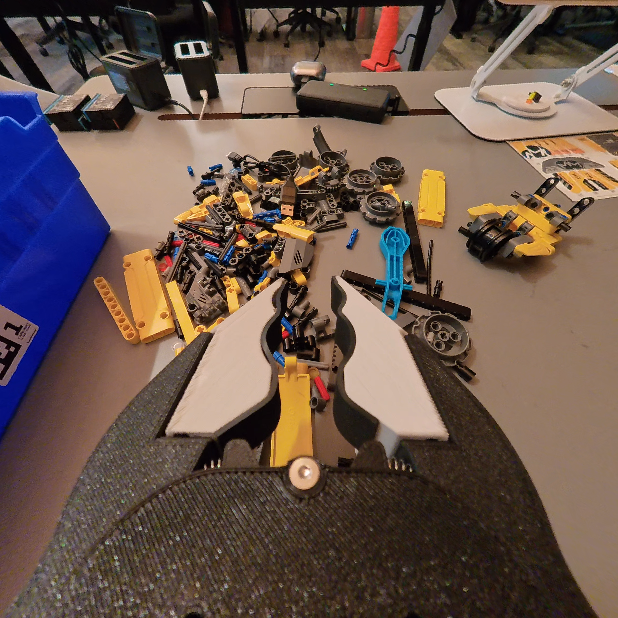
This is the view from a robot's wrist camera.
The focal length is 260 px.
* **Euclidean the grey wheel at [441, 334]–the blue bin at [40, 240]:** 28.2 centimetres
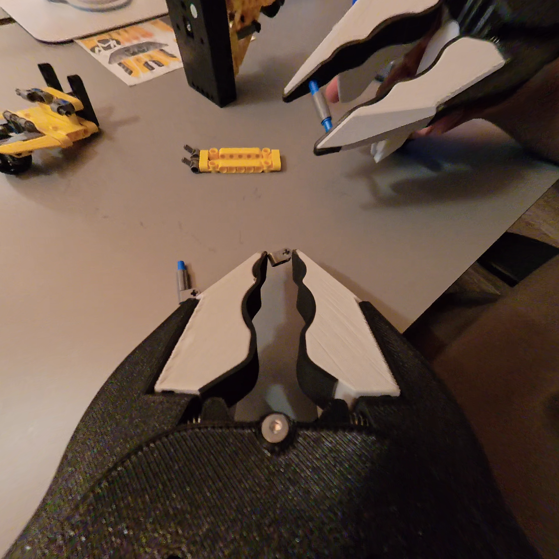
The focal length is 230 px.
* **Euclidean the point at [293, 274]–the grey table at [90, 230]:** 16.5 centimetres
